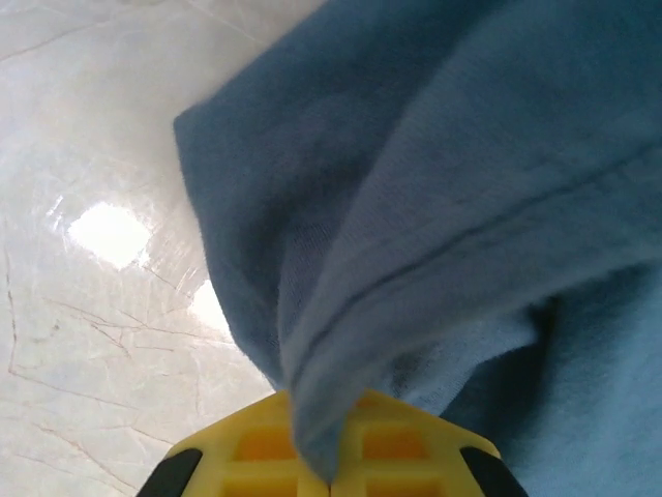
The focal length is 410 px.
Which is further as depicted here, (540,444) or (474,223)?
(540,444)

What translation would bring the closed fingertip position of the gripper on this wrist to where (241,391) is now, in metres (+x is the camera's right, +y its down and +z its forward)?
(-0.028, 0.010, 0.037)

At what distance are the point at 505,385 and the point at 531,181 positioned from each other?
6.2 cm

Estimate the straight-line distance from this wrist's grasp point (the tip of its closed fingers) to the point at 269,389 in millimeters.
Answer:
43

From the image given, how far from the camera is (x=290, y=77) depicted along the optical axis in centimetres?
9.0

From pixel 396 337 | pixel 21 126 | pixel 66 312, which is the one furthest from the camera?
pixel 66 312

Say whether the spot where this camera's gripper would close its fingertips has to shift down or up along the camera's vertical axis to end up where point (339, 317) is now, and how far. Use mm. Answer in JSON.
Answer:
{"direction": "up", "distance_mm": 24}

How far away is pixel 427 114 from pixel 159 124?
6.0 centimetres

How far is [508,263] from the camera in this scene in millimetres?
69

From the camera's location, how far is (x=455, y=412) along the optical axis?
116mm

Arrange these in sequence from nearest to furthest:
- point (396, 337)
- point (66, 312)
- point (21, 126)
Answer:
point (396, 337)
point (21, 126)
point (66, 312)

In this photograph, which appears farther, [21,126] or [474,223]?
[21,126]

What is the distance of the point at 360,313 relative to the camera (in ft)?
0.223

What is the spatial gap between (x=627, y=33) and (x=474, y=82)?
3.4 cm

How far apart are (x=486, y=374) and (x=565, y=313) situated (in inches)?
1.09

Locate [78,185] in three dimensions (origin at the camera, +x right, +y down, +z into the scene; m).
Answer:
(-0.060, -0.015, 0.097)

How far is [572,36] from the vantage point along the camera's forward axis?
0.083 m

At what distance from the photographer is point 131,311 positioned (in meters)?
0.113

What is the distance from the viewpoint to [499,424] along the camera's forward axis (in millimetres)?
108

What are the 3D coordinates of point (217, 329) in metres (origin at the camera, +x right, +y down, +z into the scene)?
(-0.031, 0.023, 0.119)

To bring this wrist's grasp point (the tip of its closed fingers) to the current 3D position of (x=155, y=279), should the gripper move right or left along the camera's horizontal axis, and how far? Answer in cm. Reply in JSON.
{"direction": "left", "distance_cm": 4.7}

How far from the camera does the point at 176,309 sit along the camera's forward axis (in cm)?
11.4

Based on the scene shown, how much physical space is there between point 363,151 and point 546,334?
66mm

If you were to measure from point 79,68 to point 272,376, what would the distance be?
8.9 cm

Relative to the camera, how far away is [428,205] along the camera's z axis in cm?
7.3

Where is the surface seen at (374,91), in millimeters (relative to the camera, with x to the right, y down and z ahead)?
(11, -36, 91)

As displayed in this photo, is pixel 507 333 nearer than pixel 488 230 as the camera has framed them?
No
